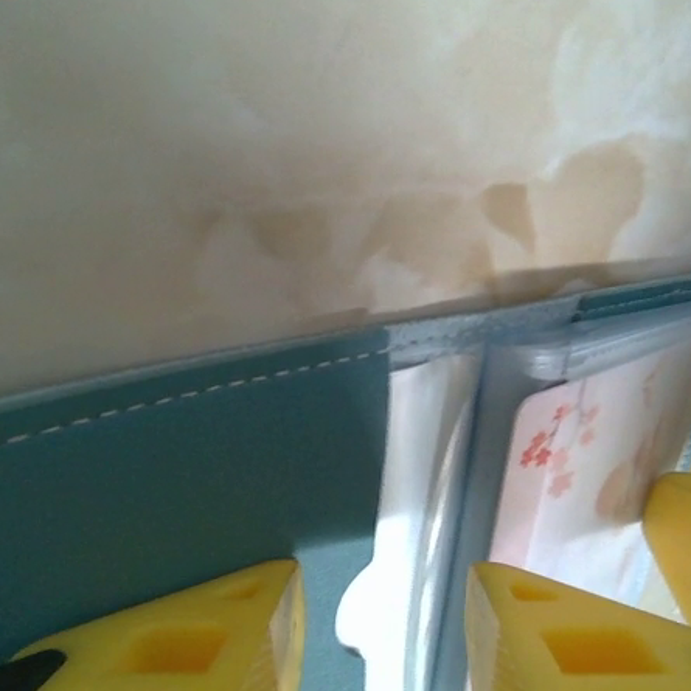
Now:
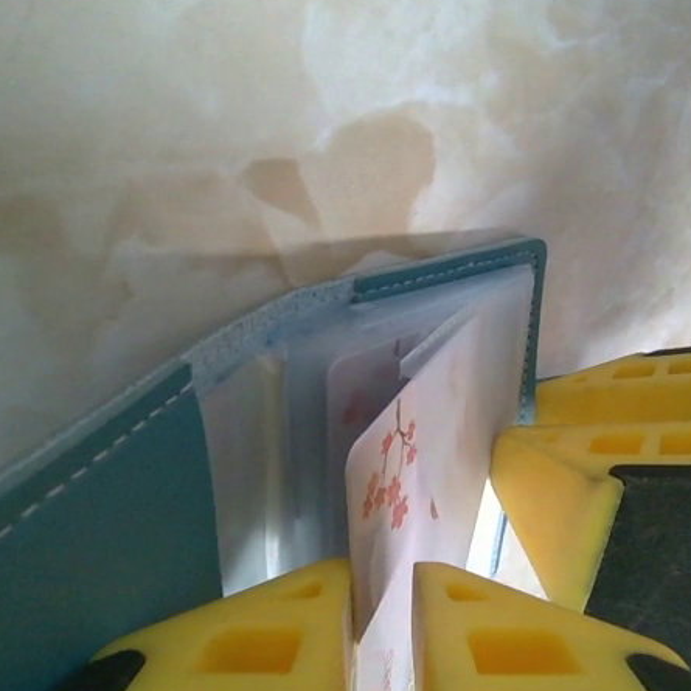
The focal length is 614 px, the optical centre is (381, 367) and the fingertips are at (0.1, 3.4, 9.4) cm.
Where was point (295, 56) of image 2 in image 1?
[544, 86]
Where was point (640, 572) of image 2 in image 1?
out of view
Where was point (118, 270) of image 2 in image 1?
[366, 281]
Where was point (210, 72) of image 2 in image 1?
[472, 98]
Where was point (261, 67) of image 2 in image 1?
[514, 95]
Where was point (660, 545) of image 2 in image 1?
out of view
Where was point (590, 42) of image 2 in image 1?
out of view
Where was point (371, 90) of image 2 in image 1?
[602, 120]
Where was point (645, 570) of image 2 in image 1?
out of view
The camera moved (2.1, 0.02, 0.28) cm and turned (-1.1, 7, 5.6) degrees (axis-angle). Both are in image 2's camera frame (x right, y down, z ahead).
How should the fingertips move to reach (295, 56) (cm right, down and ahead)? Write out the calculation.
Match in image 1: (544, 86)
Lens distortion: small
Corrected for the turn = (544, 86) rotated by (1.1, -7, -5.6) degrees = (439, 67)
Parallax in x = 439 - 295 = 144 px
Pixels from centre = 439 - 381 = 58 px
Depth = (focal length * move right - pixels from centre * move ahead) / parallax = (614 * 2.1 - 58 * 0.28) / 144 = (1289.4 - 16.24) / 144 = 1273.16 / 144 = 8.8 cm
Right of the camera = (x - centre x) * depth / focal length = (295 - 381) * 8.8 / 614 = -1.2 cm
Down from the camera = (y - centre y) * depth / focal length = (56 - 367) * 8.8 / 614 = -4.5 cm
From the fingertips = (right, down, depth) - fingertips = (-1.2, -4.5, 8.8) - (0.1, 3.4, 9.4) = (-1.3, -7.9, -0.6) cm
Between the fingers? no
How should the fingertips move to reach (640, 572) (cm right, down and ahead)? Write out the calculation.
Match in image 1: out of view, so can't triangulate
Depth by eye ~ 10.7 cm
Right of the camera = (x - centre x) * depth / focal length = (640 - 381) * 10.7 / 614 = 4.5 cm
Down from the camera = (y - centre y) * depth / focal length = (572 - 367) * 10.7 / 614 = 3.6 cm
From the fingertips = (right, down, depth) - fingertips = (4.5, 3.6, 10.7) - (0.1, 3.4, 9.4) = (4.4, 0.2, 1.3) cm
Between the fingers? maybe
